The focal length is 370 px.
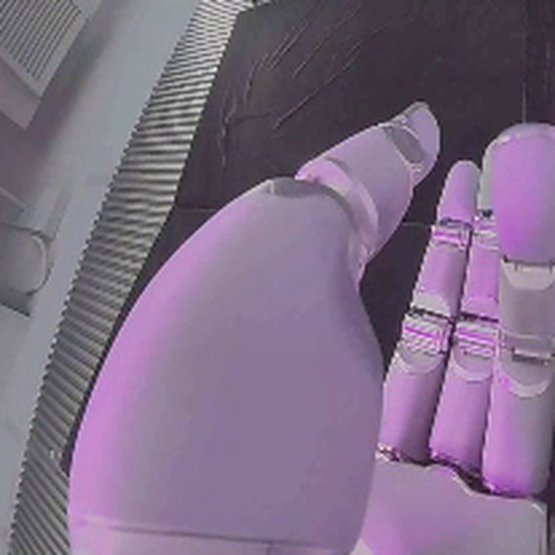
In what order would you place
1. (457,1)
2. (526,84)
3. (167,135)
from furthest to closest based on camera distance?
(167,135) → (457,1) → (526,84)

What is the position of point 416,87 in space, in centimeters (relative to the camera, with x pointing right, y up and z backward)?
(34.1, 38.7, -81.5)

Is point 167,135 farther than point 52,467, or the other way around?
point 167,135

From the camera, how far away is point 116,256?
4.146 feet

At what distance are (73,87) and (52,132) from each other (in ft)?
0.705

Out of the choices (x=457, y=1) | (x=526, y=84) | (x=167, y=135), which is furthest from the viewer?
(x=167, y=135)

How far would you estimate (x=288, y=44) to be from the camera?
3.654 feet

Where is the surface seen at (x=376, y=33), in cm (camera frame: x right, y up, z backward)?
(27.1, 57.1, -93.4)

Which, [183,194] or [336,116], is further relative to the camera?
[183,194]

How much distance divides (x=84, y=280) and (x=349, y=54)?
3.757 feet

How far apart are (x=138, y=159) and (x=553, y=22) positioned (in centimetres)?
146.4

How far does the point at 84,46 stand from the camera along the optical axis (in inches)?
64.64

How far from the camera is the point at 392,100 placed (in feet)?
2.756

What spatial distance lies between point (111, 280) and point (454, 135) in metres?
1.140

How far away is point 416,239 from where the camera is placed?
71.2 cm

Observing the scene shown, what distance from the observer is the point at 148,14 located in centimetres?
174.5

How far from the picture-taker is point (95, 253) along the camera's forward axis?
134.3cm

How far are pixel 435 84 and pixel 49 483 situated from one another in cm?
154.5

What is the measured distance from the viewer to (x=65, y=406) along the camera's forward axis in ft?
3.831

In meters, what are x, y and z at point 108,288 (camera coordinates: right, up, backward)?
(-0.596, -0.035, -1.233)

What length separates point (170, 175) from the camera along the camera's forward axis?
124.5 centimetres

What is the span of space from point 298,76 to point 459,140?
0.530 meters

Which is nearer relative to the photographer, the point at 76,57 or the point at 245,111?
the point at 245,111
